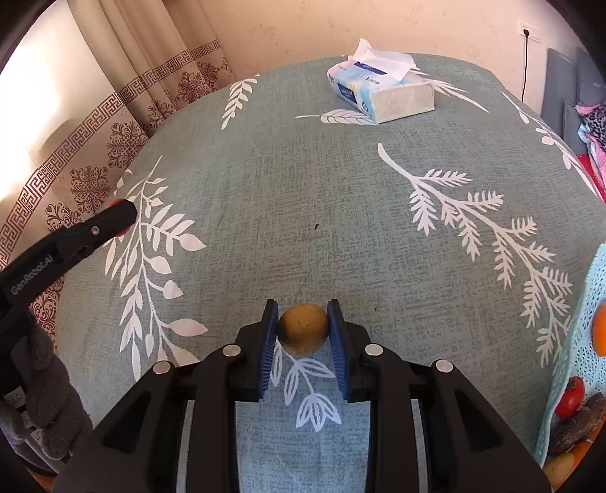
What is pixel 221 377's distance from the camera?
0.062 m

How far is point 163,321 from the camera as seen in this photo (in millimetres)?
172

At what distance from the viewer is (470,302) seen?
116 mm

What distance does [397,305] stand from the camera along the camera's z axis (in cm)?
13.2

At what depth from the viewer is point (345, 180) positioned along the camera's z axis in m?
0.195

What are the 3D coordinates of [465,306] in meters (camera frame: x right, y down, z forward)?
(0.104, 0.036, 0.116)

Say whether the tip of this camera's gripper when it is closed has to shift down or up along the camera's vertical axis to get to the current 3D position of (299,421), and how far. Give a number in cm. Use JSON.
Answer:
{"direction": "down", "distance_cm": 6.6}

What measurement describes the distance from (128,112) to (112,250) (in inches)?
15.43

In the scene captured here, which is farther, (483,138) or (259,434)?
(483,138)

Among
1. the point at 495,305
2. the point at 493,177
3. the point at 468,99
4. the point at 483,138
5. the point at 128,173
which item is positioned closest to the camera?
the point at 495,305

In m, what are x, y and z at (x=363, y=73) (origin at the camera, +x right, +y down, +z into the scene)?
(0.076, -0.211, 0.215)

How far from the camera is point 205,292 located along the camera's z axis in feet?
0.581

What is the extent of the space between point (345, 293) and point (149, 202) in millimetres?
289

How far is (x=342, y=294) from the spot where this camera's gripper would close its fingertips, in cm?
3.2

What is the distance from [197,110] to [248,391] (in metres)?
0.503

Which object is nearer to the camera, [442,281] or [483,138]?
[442,281]

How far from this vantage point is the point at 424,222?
154mm

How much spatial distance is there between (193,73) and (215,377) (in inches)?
32.02

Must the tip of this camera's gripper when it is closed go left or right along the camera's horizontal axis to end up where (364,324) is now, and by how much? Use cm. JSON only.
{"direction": "right", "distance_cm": 3.8}

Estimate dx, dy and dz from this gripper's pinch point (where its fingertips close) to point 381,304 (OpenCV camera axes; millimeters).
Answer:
(50, -2, 7)

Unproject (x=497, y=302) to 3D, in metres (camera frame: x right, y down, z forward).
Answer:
(0.129, 0.035, 0.108)

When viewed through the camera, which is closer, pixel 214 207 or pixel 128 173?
pixel 214 207

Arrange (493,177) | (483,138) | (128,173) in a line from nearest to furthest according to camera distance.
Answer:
(493,177) < (483,138) < (128,173)

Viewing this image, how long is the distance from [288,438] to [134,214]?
0.572ft

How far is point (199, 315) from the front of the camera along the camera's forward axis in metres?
0.168

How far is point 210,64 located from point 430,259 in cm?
108.9

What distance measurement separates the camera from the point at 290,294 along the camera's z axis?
0.514 feet
